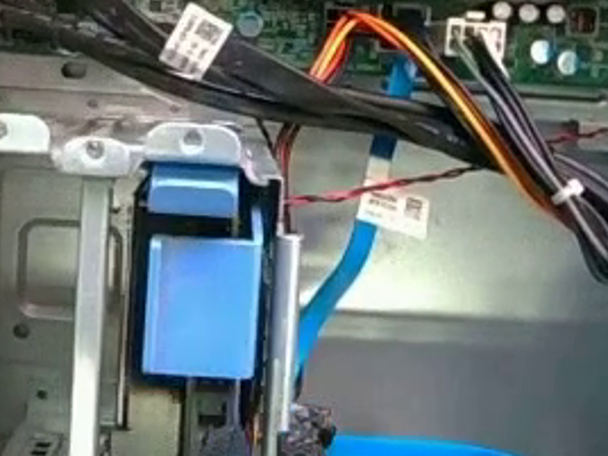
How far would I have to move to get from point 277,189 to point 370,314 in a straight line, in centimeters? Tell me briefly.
Somewhere around 16.7 cm.

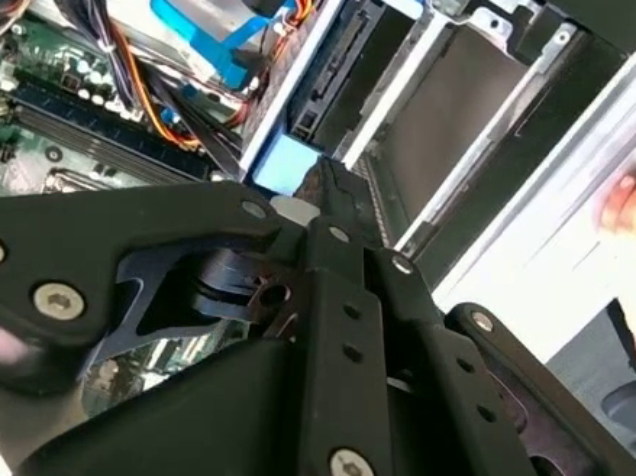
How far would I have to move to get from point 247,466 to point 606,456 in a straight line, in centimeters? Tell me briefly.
Somewhere around 6.6 cm.

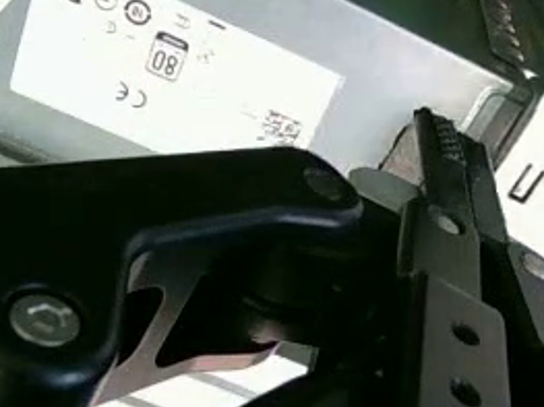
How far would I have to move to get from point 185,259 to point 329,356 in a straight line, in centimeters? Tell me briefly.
Somewhere around 2.7 cm.

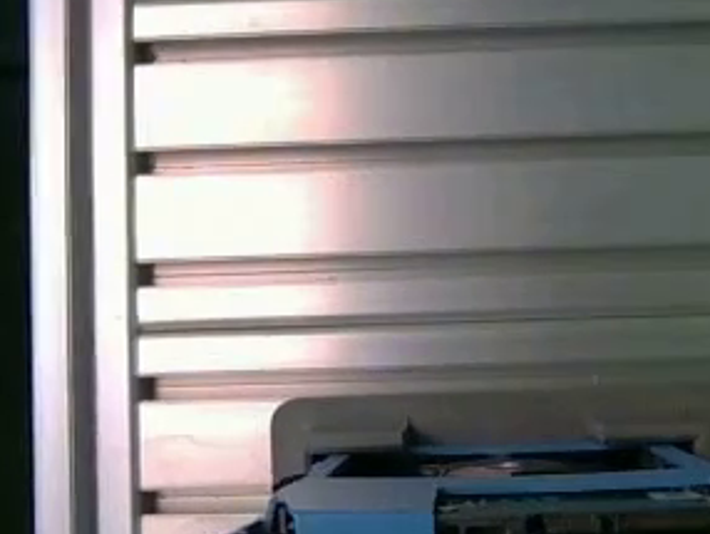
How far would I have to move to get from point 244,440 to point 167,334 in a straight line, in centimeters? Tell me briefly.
Somewhere around 4.6 cm.

